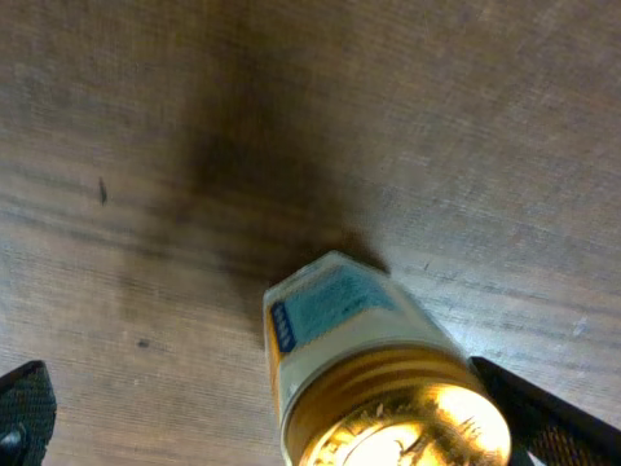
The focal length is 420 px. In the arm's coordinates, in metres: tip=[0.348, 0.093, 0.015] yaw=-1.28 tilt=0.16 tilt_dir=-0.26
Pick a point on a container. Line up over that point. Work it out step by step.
Container: pixel (383, 403)
Going straight down, the gripper lands at: (248, 317)
Error right in the image ≈ 0.020 m
Error up in the image ≈ 0.012 m (measured parallel to the ground, though from here the point appears below the landing spot)
Image right, in the arm's axes = (cos(yaw), sin(yaw)) = (cos(-1.28), sin(-1.28)) = (0.287, -0.958)
Image up, in the arm's axes = (-sin(yaw), cos(yaw)) = (0.958, 0.287)
Move = error right · image right + error up · image up = 0.020 · (0.287, -0.958) + 0.012 · (0.958, 0.287) = (0.017, -0.016) m
New position = tip + move = (0.348, 0.093) + (0.017, -0.016) = (0.365, 0.077) m
Length of the move = √(0.017² + (-0.016)²) = 0.023 m
Lined up before the move (within 0.02 m)? 0.023 ≥ 0.02, so no
